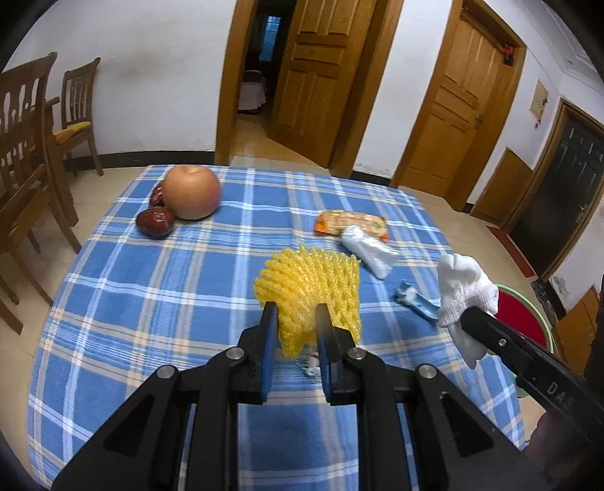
Tell me the distance from the viewpoint to pixel x=216, y=356. Answer in cm. Roughly is fine.
Answer:
7 cm
Estimate the distance from the camera to pixel x=245, y=443. Answer in cm. Roughly is fine.
Answer:
12 cm
Does pixel x=139, y=246 fall at a range of less than 40 cm from the camera? Answer yes or no.
Answer:
yes
If you measured from the camera, would pixel x=132, y=244 or pixel x=215, y=176 be closer?
Answer:
pixel x=132, y=244
depth from camera for pixel x=278, y=269
Answer in cm. Roughly is fine.
Answer:
13 cm
